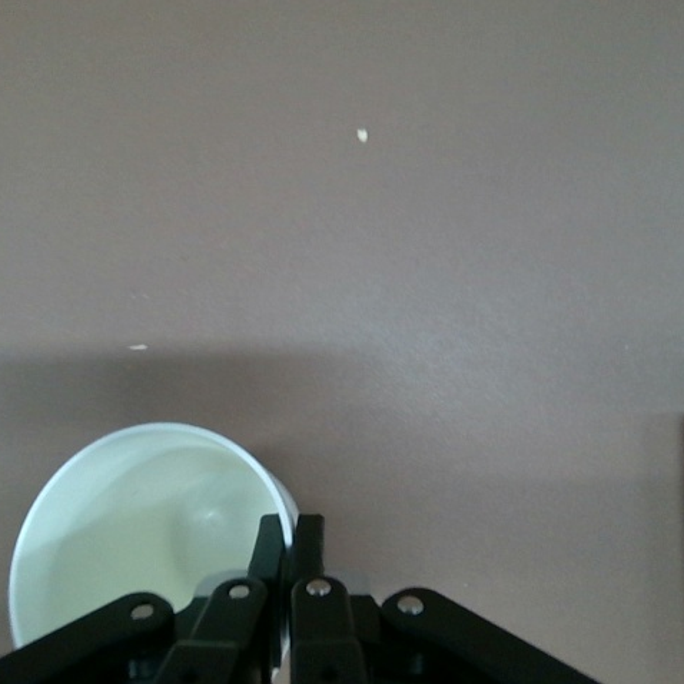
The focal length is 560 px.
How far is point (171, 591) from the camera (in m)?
0.206
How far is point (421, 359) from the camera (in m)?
0.228
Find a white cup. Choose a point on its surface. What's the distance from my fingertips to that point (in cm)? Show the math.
Where the fingertips would meet: pixel (291, 546), depth ≈ 16.4 cm
White cup: pixel (155, 510), depth ≈ 20.4 cm
Ahead = object depth − fingertip depth = 20.4 − 16.4 = 4.0 cm
Right of the fingertips ≈ -5.3 cm
Down from the fingertips ≈ 0.1 cm
Distance = √(ahead² + right² + down²) = √(4.0² + (-5.3)² + 0.1²) = 6.6 cm
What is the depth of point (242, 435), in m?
0.224
